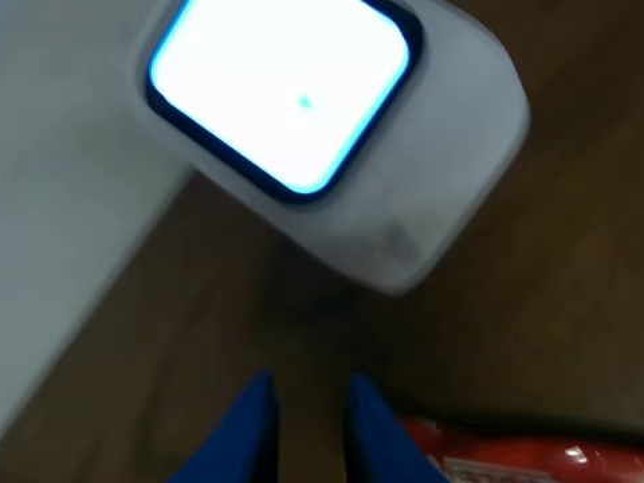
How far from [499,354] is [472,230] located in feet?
0.168

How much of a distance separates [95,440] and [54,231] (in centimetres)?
13.2

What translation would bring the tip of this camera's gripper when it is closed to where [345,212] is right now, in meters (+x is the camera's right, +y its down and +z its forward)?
(0.011, -0.043, 0.048)

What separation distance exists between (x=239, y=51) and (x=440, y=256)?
0.374 ft

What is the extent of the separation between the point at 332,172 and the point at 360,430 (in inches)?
3.51

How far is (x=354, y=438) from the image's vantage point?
3.16 inches

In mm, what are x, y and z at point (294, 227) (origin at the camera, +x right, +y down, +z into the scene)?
(-9, -5, 147)

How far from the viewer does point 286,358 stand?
0.697 ft

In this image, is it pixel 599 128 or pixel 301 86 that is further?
pixel 599 128

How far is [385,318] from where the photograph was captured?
0.194 m

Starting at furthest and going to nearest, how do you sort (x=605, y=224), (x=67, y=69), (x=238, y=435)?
(x=67, y=69) → (x=605, y=224) → (x=238, y=435)

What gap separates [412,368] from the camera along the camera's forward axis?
18.5 cm

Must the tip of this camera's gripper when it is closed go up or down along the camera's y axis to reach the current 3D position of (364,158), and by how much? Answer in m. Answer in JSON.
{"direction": "up", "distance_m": 0.060}

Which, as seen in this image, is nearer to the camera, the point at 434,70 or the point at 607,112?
the point at 434,70

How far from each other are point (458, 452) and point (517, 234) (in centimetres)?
8.7

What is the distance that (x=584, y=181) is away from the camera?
0.169 meters

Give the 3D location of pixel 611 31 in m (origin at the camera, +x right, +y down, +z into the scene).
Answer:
(0.115, -0.083, 0.174)

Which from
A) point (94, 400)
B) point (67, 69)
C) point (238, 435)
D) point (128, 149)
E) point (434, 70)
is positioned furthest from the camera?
point (94, 400)

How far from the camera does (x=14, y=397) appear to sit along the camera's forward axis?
0.965 feet

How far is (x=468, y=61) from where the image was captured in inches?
5.33

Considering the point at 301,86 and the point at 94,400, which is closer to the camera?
the point at 301,86

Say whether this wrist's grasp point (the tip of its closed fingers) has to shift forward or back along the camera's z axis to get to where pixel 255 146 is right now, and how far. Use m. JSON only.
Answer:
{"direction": "forward", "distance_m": 0.054}

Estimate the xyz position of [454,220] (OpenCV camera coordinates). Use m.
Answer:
(0.053, -0.008, 0.176)

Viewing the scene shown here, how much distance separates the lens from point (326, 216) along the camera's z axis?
0.472 feet

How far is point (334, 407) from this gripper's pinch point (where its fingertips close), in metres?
0.110

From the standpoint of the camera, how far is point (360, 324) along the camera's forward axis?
19.9 centimetres

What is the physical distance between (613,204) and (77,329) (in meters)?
0.309
